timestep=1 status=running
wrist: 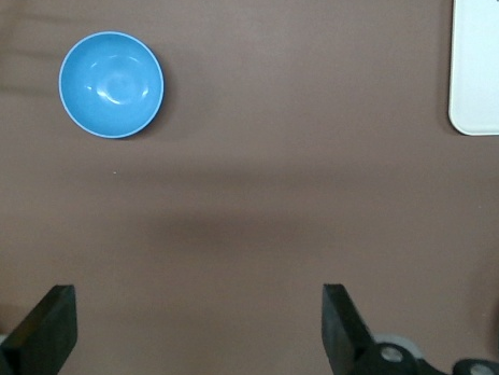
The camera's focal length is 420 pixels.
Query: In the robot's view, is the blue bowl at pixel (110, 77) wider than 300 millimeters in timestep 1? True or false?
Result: False.
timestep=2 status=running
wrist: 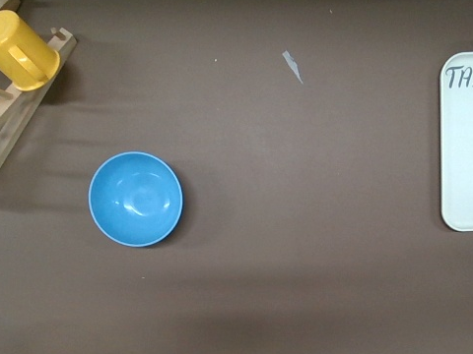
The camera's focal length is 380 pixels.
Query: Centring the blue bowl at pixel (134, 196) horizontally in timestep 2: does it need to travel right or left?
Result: Right.
